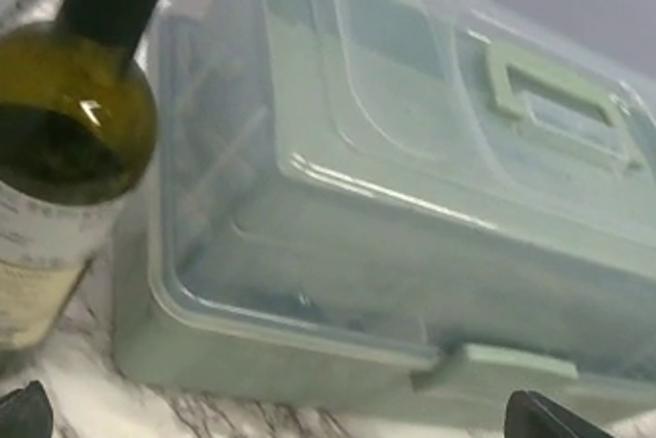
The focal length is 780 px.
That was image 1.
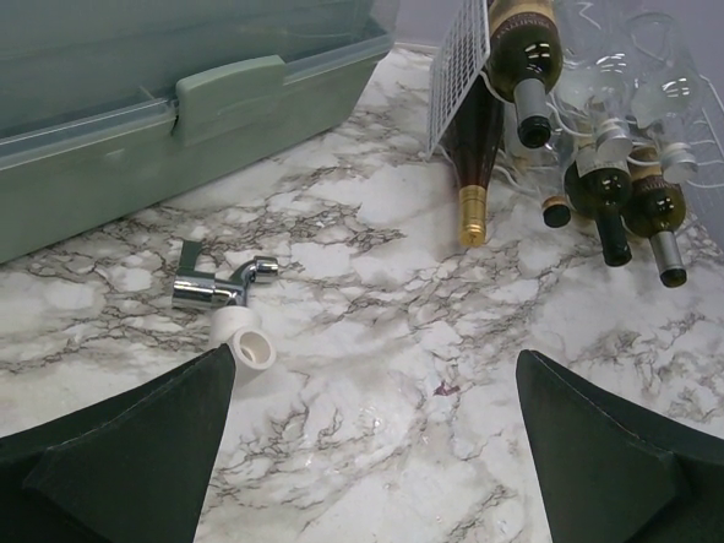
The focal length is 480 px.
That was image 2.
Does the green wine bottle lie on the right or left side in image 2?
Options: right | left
right
